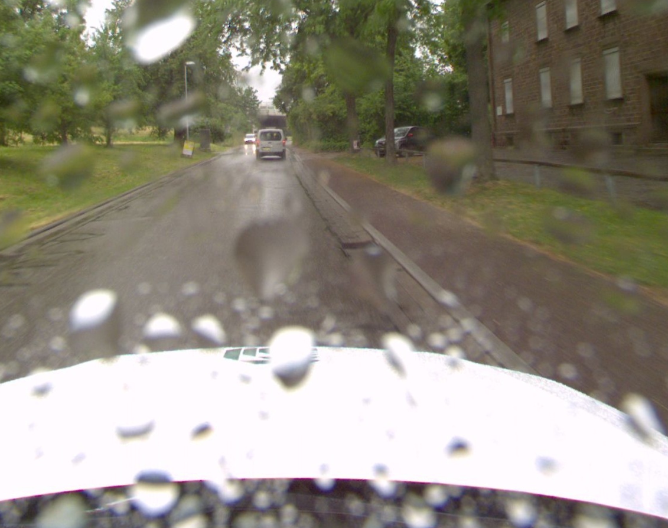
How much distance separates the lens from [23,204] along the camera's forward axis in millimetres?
11429

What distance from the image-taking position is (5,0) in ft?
44.2

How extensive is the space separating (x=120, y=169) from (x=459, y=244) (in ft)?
55.3

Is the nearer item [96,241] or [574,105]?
[96,241]

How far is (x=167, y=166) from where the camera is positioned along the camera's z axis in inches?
1013

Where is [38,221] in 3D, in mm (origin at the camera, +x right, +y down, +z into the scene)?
(-5439, -690, 9988)

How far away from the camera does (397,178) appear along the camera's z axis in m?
15.5

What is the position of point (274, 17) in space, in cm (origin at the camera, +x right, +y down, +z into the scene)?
(-213, -858, 1914)

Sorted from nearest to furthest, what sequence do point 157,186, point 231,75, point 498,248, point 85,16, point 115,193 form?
1. point 498,248
2. point 115,193
3. point 157,186
4. point 85,16
5. point 231,75

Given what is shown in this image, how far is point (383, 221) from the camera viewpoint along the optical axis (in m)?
9.31

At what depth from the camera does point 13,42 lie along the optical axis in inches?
527

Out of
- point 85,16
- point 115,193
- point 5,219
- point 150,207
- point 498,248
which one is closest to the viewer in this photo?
point 498,248

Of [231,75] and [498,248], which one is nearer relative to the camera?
[498,248]

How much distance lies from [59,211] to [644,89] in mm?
19624

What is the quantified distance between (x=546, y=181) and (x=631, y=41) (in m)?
12.1

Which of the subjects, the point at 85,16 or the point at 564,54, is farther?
the point at 85,16

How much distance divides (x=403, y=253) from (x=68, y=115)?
1920 centimetres

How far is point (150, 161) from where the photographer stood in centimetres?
2659

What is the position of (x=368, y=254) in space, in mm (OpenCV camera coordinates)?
(378, -138, 7309)

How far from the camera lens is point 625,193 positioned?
1044 cm

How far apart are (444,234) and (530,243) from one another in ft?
3.95

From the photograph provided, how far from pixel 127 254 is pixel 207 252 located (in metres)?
1.00

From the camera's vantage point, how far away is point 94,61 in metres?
26.7
